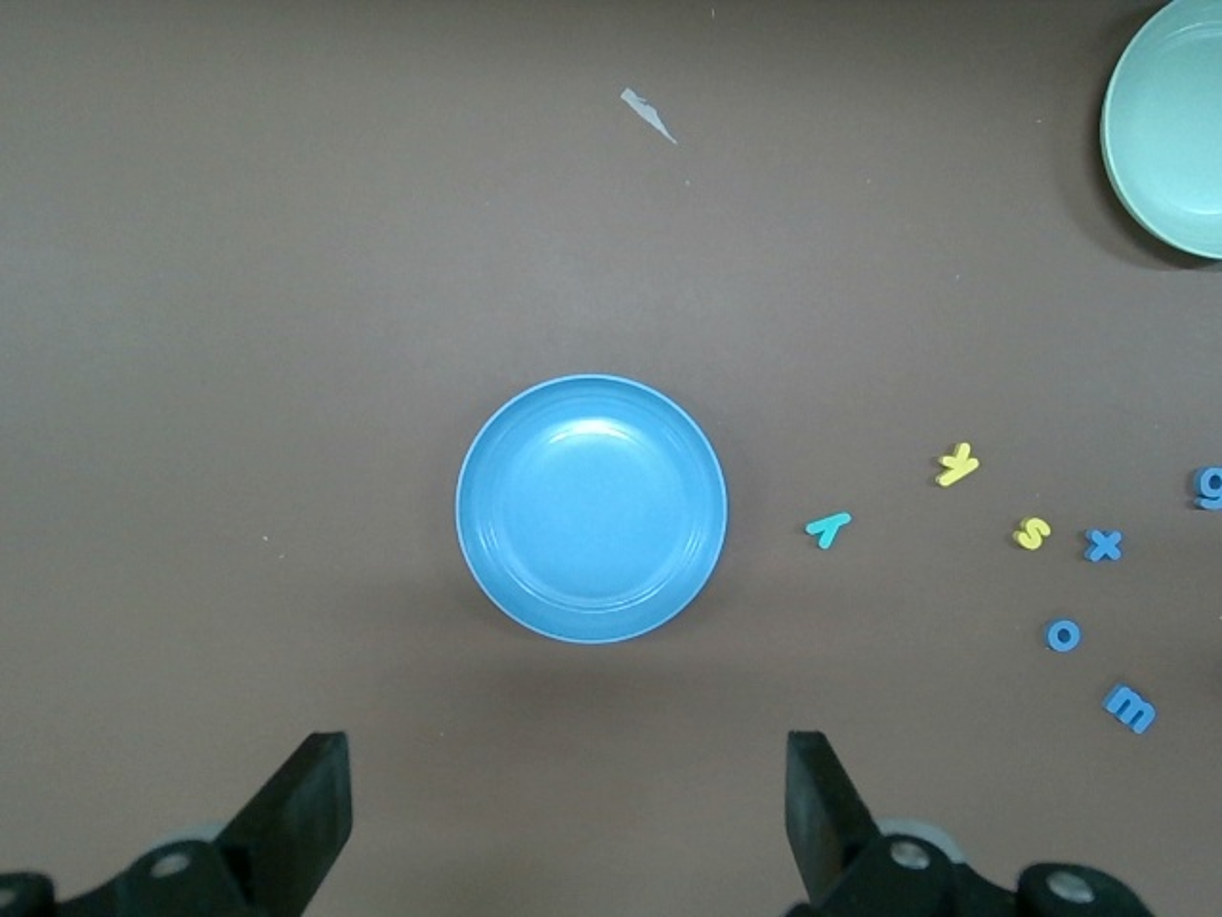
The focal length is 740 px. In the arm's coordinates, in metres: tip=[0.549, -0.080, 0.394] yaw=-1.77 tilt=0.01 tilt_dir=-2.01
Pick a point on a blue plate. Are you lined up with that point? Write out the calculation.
Blue plate: pixel (592, 514)
Going straight down, the gripper lands at: (600, 502)
Gap right in the picture ≈ -0.005 m
Gap up in the picture ≈ -0.008 m
Picture right, in the arm's axes = (cos(yaw), sin(yaw)) = (cos(-1.77), sin(-1.77)) = (-0.198, -0.980)
Picture up, in the arm's axes = (-sin(yaw), cos(yaw)) = (0.980, -0.198)
Move = gap right × picture right + gap up × picture up = -0.005 × (-0.198, -0.980) + (-0.008) × (0.980, -0.198) = (-0.007, 0.006) m
Goal = tip + move = (0.549, -0.080) + (-0.007, 0.006) = (0.542, -0.074) m
Length of the move = √((-0.007)² + 0.006²) = 0.009 m
Lined up (within 0.02 m)? 0.009 < 0.02, so yes
